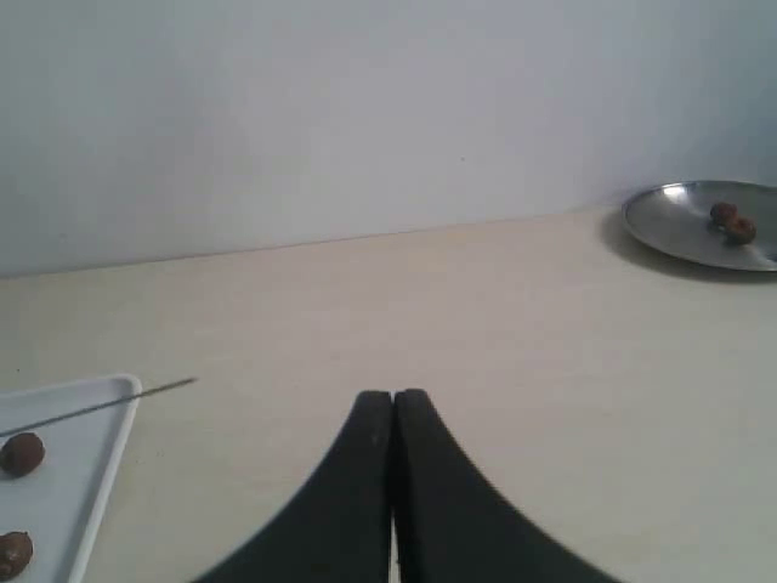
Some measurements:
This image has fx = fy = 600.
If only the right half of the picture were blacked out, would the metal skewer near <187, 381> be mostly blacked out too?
no
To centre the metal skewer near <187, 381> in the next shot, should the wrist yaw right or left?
left
